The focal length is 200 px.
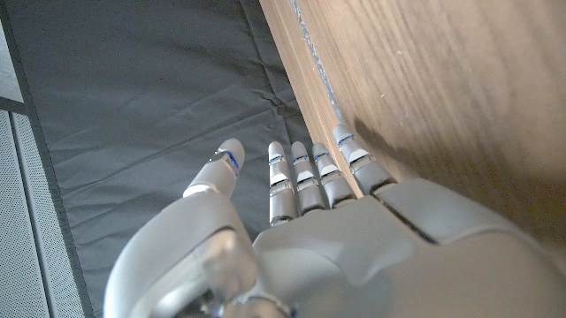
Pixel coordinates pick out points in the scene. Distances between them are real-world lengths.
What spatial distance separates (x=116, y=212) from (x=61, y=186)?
0.610 feet

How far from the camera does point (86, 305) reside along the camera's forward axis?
576mm

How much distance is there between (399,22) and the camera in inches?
3.29

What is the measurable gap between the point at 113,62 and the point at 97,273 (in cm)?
54.5

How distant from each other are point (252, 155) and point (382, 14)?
410 millimetres

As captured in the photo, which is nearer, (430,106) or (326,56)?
(430,106)

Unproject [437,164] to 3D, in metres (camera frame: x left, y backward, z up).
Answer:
(-0.075, -0.093, 0.000)

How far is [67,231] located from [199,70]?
1.883ft

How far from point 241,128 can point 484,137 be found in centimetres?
45.0

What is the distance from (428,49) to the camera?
7.5 centimetres

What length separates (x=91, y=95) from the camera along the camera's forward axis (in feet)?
1.751

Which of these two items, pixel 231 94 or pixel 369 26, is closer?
pixel 369 26

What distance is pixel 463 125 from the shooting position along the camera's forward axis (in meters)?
0.072

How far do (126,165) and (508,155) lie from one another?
67.2 centimetres

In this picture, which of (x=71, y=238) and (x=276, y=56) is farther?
(x=71, y=238)

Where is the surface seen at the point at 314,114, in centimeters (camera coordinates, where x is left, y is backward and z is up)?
(-5.7, -31.3, 7.3)

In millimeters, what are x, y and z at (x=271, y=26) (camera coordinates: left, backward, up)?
(15, -416, 267)

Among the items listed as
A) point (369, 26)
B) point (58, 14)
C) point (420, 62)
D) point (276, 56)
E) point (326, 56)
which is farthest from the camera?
point (58, 14)

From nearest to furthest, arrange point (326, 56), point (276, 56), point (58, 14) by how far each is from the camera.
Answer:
point (326, 56), point (276, 56), point (58, 14)

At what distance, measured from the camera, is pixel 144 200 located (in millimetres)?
530

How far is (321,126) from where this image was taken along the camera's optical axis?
0.298 m

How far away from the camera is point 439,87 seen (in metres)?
0.076

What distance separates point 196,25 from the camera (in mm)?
488
